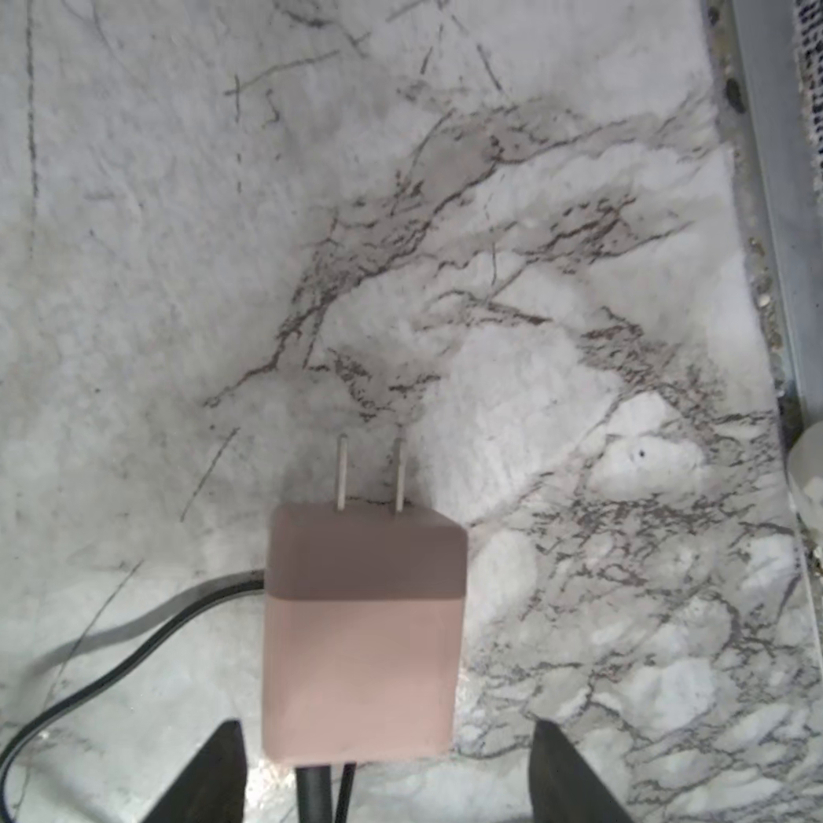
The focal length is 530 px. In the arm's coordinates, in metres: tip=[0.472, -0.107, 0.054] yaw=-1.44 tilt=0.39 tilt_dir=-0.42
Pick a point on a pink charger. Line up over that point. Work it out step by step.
Pink charger: pixel (361, 637)
Going straight down, the gripper lands at: (383, 718)
Gap right in the picture ~ -0.004 m
Gap up in the picture ~ 0.017 m
Picture right, in the arm's axes = (cos(yaw), sin(yaw)) = (cos(-1.44), sin(-1.44)) = (0.130, -0.991)
Picture up, in the arm's axes = (-sin(yaw), cos(yaw)) = (0.991, 0.130)
Move = gap right * picture right + gap up * picture up = -0.004 * (0.130, -0.991) + 0.017 * (0.991, 0.130) = (0.016, 0.006) m
New position = tip + move = (0.472, -0.107) + (0.016, 0.006) = (0.488, -0.101) m
Length of the move = sqrt(0.016**2 + 0.006**2) = 0.017 m
Already lined up (within 0.02 m)? 0.017 < 0.02, so yes
